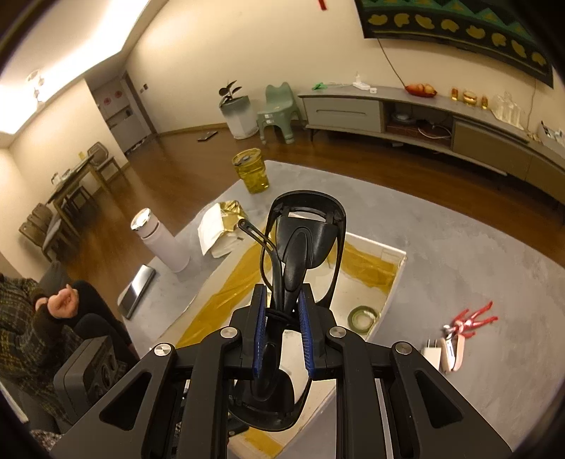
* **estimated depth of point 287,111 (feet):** 5.6
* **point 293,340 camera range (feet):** 1.1
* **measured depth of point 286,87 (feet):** 5.4
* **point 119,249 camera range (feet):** 5.3
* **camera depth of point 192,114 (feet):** 9.9
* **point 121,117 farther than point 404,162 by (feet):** 8.4
